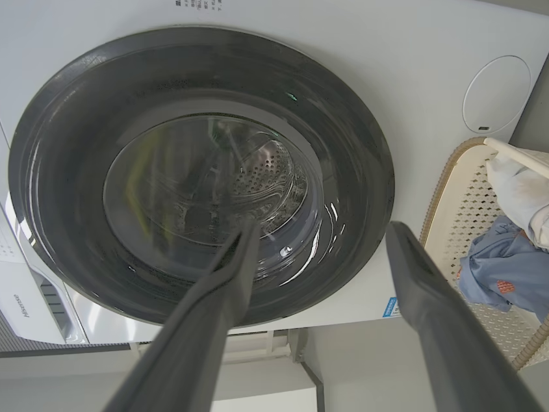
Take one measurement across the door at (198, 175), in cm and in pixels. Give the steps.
Real span ≈ 44.8 cm
Edge pixels: (9, 170), (394, 182)
Apparent span = sqrt((394 - 9)^2 + (182 - 170)^2) = 385 px
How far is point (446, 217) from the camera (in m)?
0.498
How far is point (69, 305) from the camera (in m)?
0.493
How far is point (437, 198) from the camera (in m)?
0.487
